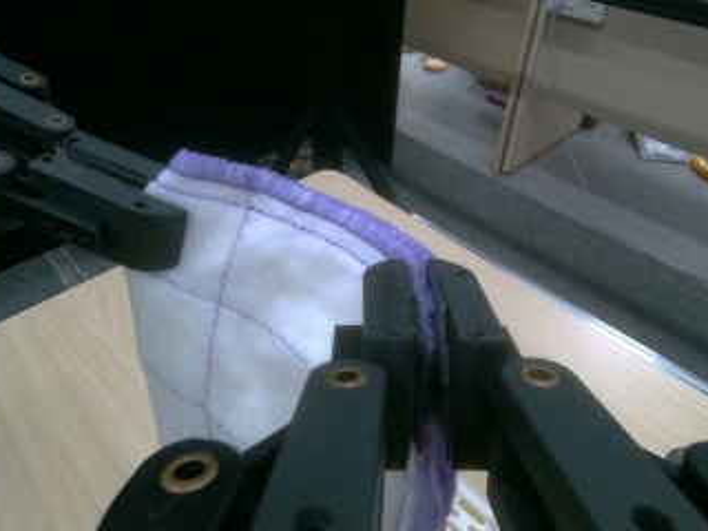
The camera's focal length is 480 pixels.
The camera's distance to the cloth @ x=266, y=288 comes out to 12.6 cm.
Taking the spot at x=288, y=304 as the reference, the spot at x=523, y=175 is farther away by 169.2 cm.
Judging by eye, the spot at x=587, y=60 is 143.7 cm from the camera.
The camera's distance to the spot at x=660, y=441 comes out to 39.2 cm.
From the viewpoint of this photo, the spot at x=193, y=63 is 119.6 cm away.
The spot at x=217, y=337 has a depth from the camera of 14.1 cm.
